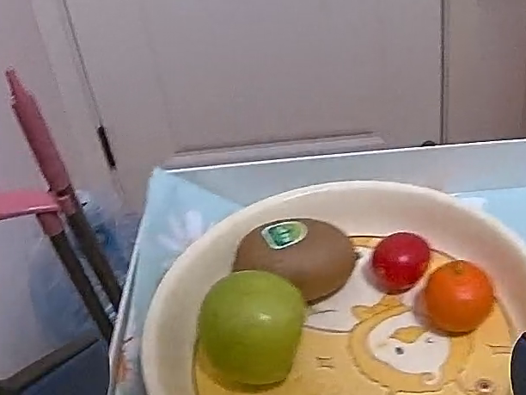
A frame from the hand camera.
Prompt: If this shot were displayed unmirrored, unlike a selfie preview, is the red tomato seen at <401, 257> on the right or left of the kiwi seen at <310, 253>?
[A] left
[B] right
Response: B

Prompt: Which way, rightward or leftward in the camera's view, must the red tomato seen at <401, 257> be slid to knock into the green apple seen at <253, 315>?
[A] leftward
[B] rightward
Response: A

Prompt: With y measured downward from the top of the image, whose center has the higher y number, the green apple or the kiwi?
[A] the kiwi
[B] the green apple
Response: B

